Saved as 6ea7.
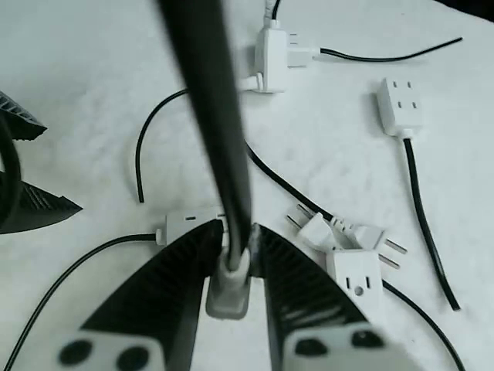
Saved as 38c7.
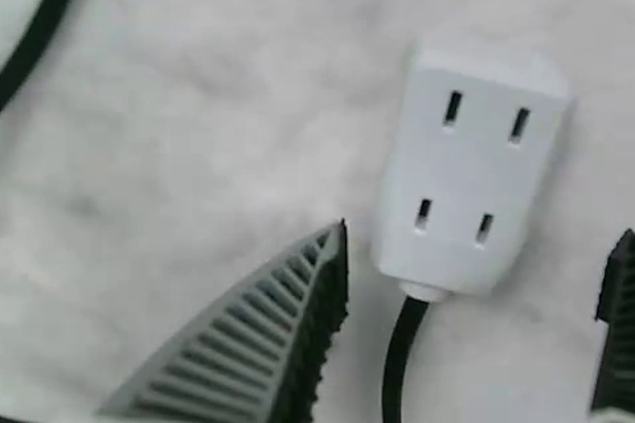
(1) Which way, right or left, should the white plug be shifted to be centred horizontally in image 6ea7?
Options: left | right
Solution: left
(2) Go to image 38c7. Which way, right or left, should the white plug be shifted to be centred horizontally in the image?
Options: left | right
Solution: left
